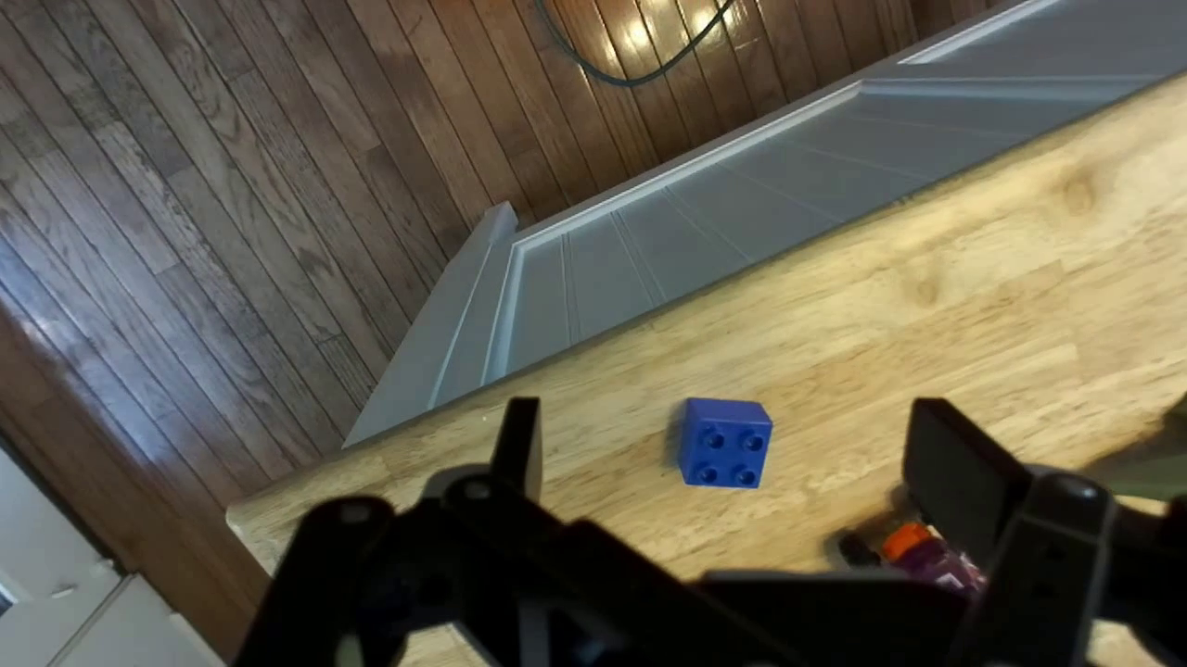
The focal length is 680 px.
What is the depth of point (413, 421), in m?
0.288
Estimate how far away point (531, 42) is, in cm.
106.0
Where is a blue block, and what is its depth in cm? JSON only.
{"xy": [727, 424], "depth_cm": 26.9}
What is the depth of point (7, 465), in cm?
126.0
